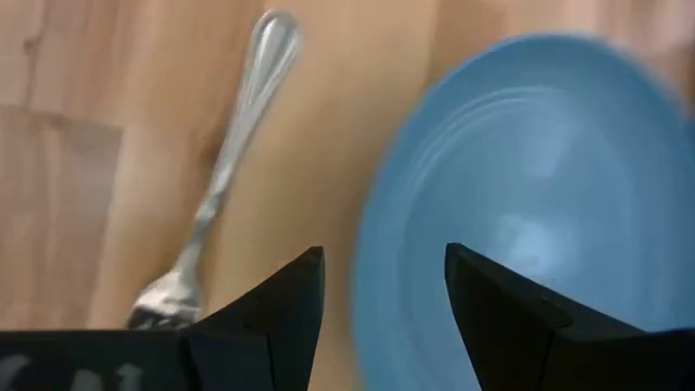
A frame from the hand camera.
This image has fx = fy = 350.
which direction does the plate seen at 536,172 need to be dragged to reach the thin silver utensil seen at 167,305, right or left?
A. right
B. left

B

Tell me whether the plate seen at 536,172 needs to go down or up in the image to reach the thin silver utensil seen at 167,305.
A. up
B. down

B

